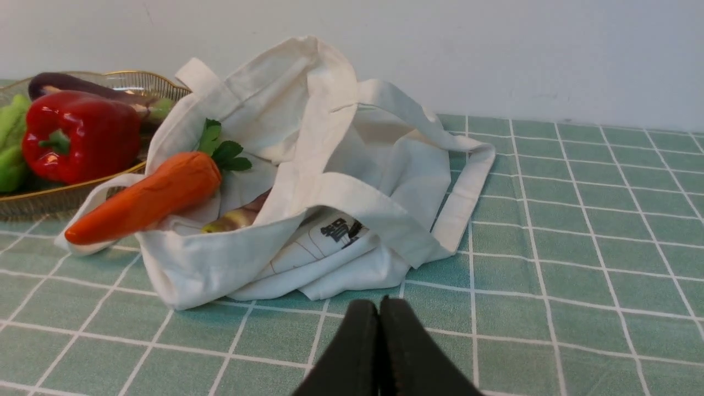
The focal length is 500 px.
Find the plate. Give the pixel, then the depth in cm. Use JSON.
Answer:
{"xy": [71, 192], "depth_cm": 38.6}

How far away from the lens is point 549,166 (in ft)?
1.577

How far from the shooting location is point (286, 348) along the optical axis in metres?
0.303

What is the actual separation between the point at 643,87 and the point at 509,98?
0.136 m

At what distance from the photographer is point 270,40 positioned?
560 mm

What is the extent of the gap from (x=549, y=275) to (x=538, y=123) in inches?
9.78

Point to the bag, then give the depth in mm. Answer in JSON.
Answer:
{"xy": [330, 181], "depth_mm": 294}

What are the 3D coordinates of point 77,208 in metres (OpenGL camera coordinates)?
(-0.219, -0.004, -0.400)

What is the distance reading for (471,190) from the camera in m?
0.437

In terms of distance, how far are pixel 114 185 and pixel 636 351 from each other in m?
0.359

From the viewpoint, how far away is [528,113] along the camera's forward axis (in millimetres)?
565

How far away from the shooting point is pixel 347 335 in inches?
3.83

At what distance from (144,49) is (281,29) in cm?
16.7

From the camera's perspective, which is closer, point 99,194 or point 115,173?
point 99,194

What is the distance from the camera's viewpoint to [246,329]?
1.024ft

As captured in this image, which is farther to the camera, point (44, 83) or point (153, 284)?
point (44, 83)

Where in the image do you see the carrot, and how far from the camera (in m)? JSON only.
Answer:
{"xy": [148, 195], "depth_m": 0.318}

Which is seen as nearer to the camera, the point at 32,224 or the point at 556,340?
the point at 556,340

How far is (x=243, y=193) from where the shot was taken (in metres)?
0.414

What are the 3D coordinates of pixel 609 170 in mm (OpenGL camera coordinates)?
(246, 31, -477)
